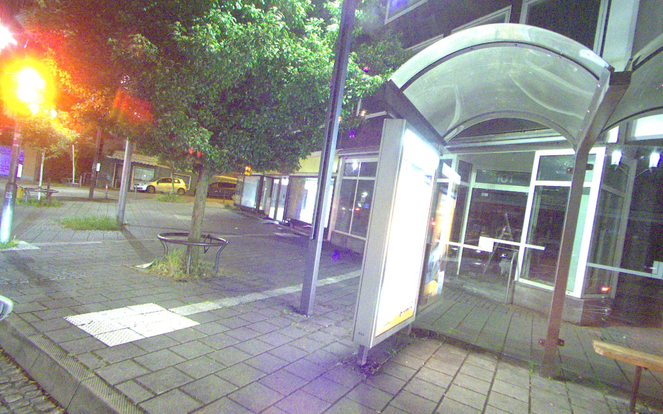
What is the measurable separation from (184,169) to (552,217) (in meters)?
15.9

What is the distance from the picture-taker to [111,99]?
4775 millimetres

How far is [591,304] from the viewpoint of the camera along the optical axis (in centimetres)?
597

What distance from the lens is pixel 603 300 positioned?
6.29 m

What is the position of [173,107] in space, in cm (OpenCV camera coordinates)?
(-208, -136, 443)

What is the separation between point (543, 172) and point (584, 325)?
3384mm

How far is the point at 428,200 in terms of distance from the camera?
405 centimetres

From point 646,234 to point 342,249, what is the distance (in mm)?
7512

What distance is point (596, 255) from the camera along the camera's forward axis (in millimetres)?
6721

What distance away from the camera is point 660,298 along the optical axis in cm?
635

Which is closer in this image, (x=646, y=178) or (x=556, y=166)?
(x=646, y=178)

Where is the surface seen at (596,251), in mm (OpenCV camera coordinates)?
(5130, 655, 6640)

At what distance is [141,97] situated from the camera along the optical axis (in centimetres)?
445

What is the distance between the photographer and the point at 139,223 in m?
11.4

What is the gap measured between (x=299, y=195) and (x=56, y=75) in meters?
11.3

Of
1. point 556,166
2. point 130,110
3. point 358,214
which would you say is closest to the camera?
point 130,110

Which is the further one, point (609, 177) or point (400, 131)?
point (609, 177)

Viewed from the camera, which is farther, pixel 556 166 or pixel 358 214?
pixel 358 214

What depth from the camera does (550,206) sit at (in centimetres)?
1558

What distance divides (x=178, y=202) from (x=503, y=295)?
20.5 m

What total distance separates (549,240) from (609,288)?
395 inches

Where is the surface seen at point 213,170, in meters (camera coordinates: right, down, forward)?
(-2.13, -0.79, 6.05)

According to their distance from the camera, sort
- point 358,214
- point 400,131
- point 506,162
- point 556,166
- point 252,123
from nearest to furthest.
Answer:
point 400,131, point 252,123, point 556,166, point 506,162, point 358,214
